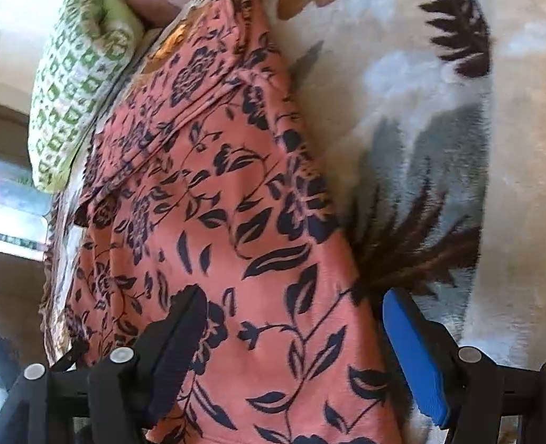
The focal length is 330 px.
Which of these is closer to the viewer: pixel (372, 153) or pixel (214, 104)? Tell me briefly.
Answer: Checking pixel (372, 153) against pixel (214, 104), the one with less depth is pixel (372, 153).
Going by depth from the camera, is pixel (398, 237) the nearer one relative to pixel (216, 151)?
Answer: Yes.
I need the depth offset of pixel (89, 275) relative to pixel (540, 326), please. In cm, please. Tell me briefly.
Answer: Depth-wise, pixel (89, 275) exceeds pixel (540, 326) by 32.1 cm.
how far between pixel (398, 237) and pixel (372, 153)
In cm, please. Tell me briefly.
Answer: The straight-line distance between pixel (398, 237) and pixel (372, 153) is 5.2 cm.
